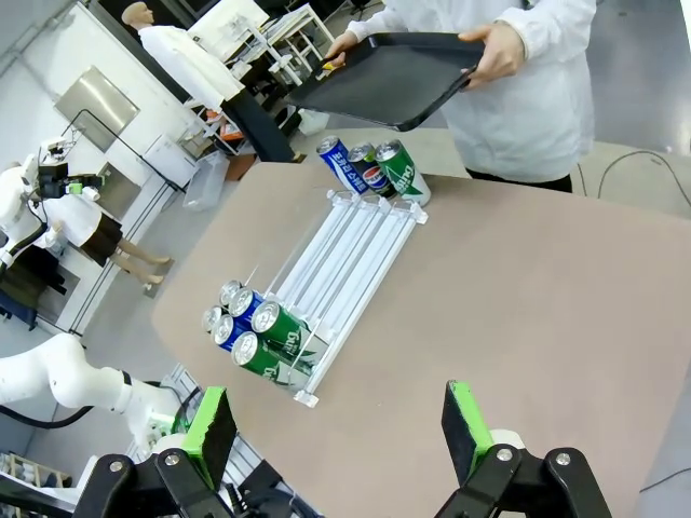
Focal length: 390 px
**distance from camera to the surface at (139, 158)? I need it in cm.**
374.0

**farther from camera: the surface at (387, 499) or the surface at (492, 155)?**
surface at (492, 155)

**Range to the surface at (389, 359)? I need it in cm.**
62.1

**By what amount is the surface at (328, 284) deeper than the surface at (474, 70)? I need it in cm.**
28.5

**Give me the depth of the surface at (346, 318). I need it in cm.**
68.2

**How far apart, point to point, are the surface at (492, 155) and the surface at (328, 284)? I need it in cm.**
42.1

